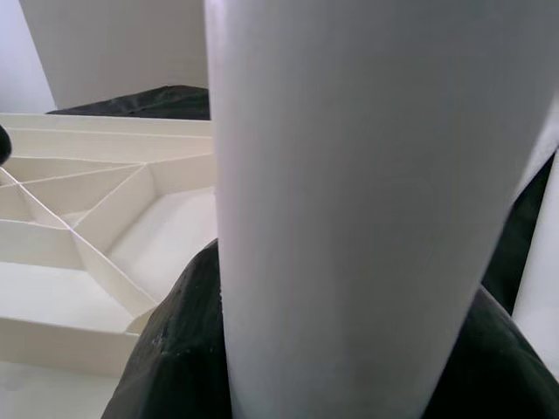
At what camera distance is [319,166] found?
0.047 m

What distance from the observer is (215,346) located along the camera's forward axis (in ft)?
0.186

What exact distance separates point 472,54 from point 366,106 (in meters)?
0.013

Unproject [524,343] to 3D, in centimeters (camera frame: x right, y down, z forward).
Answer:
(4.4, 2.4, 6.2)

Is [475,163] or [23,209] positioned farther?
[23,209]

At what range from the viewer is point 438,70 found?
4.1 centimetres

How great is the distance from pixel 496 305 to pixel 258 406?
0.157ft

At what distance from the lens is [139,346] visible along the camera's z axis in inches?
2.43

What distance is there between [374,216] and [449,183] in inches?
0.43

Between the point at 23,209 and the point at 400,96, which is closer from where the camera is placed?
the point at 400,96

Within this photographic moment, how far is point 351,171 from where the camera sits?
4.6 cm

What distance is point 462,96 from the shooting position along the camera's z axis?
42mm

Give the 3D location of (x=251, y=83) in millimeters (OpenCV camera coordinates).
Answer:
(-4, -16, 46)

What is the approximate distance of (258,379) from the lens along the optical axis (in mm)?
56

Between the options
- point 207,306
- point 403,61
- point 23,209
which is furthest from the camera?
point 23,209

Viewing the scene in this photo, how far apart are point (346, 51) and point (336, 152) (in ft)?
0.040

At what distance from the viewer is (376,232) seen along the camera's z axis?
0.050 metres

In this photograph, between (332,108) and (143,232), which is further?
(143,232)

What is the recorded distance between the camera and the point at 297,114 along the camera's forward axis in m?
0.045

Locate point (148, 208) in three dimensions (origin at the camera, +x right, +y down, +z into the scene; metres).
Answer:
(-0.130, 0.001, 0.347)

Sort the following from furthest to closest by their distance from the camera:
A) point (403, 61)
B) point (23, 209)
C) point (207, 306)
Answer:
point (23, 209)
point (207, 306)
point (403, 61)
